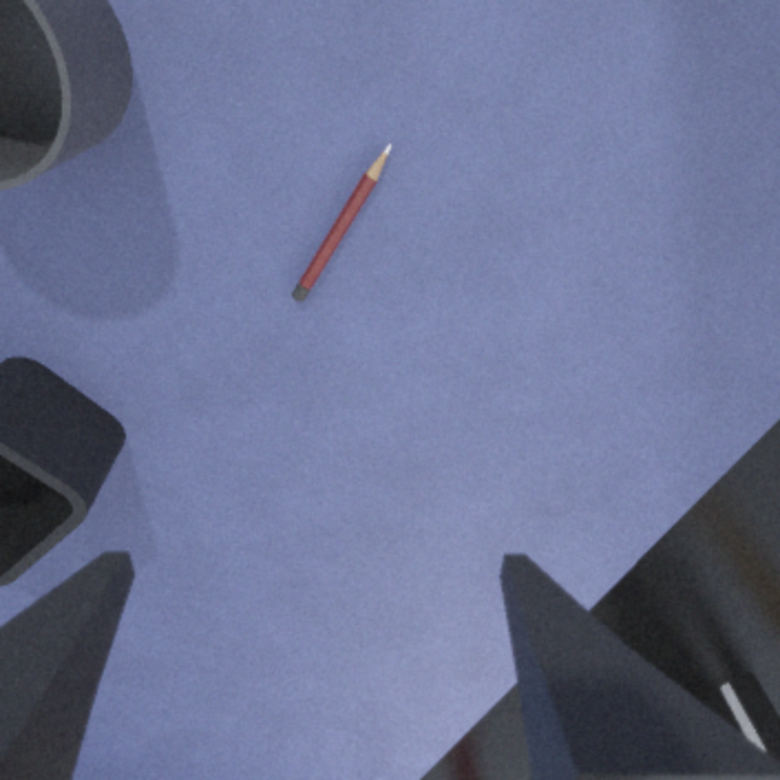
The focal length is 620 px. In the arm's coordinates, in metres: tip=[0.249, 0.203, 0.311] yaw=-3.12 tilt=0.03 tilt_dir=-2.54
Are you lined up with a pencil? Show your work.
Pencil: at (339, 228)
Where the gripper would land: (339, 226)
Gap right in the image ≈ -0.001 m
Gap up in the image ≈ -0.001 m
Image right, in the arm's axes = (cos(yaw), sin(yaw)) = (cos(-3.12), sin(-3.12)) = (-1.000, -0.022)
Image up, in the arm's axes = (-sin(yaw), cos(yaw)) = (0.022, -1.000)
Move = gap right · image right + gap up · image up = -0.001 · (-1.000, -0.022) + (-0.001) · (0.022, -1.000) = (0.001, 0.001) m
Goal = tip + move = (0.249, 0.203) + (0.001, 0.001) = (0.250, 0.204) m
Distance to move = √(0.001² + 0.001²) = 0.001 m
Lined up (within 0.02 m)? 0.001 < 0.02, so yes
